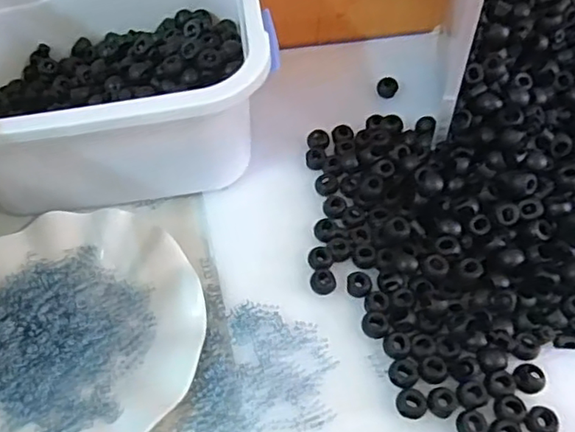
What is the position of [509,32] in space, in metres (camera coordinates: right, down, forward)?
(0.160, -0.135, 0.461)

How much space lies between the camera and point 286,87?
531 mm

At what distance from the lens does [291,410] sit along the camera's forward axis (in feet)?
1.204

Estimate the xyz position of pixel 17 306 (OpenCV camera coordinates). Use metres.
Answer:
(-0.186, 0.061, 0.382)

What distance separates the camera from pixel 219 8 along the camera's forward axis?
1.615 ft

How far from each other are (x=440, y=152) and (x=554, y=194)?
0.263 feet

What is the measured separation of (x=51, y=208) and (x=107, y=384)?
0.150m

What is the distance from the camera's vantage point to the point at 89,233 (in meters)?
0.435

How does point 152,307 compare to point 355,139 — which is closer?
point 152,307

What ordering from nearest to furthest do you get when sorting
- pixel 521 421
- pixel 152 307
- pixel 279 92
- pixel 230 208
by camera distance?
1. pixel 521 421
2. pixel 152 307
3. pixel 230 208
4. pixel 279 92

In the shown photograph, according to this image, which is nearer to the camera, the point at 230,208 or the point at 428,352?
the point at 428,352

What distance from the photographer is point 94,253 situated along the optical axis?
0.432m

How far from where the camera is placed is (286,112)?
508mm

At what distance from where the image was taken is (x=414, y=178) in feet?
1.483

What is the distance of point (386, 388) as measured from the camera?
0.377 metres

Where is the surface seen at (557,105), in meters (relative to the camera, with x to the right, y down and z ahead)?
(0.196, -0.082, 0.466)

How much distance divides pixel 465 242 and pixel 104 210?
0.859 feet

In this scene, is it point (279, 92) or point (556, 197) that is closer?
point (556, 197)

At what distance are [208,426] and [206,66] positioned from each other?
0.814 ft

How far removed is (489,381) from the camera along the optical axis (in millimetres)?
378

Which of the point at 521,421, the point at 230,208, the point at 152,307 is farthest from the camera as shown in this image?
the point at 230,208

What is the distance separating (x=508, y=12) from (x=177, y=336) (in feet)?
1.134

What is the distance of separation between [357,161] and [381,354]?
14.8 centimetres
